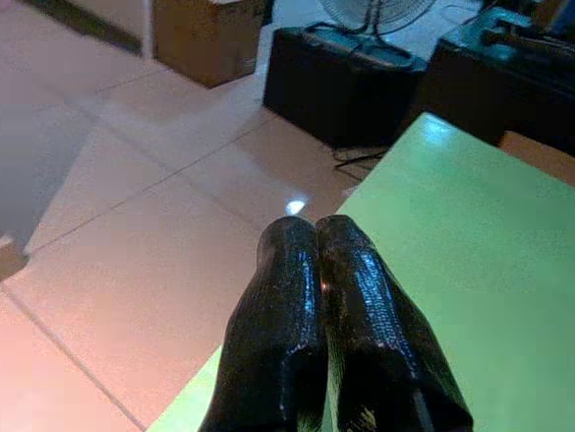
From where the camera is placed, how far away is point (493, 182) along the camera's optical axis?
1.504 feet

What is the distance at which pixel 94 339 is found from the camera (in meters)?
0.83

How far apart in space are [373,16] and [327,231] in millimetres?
1364

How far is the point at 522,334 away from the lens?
31.1cm

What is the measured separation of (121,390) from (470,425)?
85.4cm

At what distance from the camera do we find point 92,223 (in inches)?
39.97

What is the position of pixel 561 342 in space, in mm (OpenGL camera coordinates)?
(214, -99, -312)

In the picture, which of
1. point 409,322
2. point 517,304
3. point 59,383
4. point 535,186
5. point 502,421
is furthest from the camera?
point 59,383

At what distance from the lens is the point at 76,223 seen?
1007mm

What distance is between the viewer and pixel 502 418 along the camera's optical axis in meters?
0.26

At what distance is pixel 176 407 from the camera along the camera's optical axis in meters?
0.23

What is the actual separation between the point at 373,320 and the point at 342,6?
55.17 inches

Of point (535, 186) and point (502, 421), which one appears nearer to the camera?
point (502, 421)

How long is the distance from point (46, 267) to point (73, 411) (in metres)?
0.34

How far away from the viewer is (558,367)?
29.5 cm

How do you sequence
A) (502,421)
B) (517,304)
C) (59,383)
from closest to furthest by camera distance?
1. (502,421)
2. (517,304)
3. (59,383)

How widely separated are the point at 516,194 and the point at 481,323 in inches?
8.19

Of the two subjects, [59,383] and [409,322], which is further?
[59,383]

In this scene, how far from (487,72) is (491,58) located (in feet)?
0.10

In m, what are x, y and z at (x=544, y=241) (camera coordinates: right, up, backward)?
(0.258, -0.026, -0.400)

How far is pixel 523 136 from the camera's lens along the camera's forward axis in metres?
0.84

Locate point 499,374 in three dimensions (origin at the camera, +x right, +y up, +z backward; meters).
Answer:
(0.150, -0.111, -0.281)

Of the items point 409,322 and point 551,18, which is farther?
point 551,18
